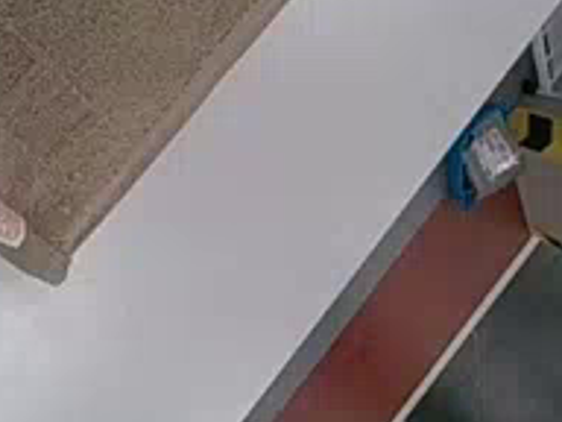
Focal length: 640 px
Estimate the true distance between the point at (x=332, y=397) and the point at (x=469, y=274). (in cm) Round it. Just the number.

81

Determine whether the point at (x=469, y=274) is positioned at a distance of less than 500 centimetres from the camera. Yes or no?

Yes

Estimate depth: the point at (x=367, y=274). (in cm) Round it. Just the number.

211

